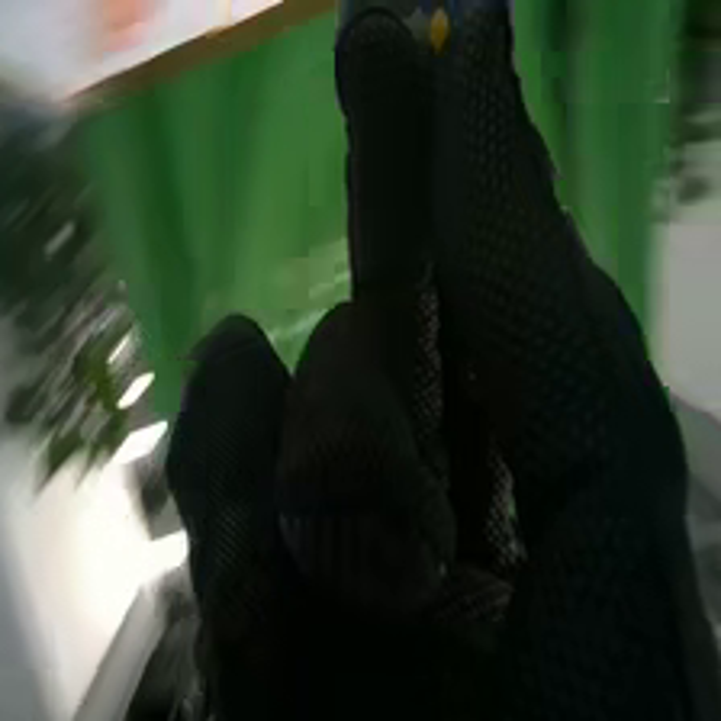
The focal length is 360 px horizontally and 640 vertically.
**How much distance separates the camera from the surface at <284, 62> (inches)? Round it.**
46 inches.

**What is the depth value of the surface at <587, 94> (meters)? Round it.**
1.21 meters.

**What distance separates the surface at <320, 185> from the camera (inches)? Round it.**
49 inches.

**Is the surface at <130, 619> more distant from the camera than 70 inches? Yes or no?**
Yes.

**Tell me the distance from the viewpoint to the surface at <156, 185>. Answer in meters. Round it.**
1.30 meters.

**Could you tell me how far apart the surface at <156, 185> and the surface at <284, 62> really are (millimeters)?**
540 millimeters.

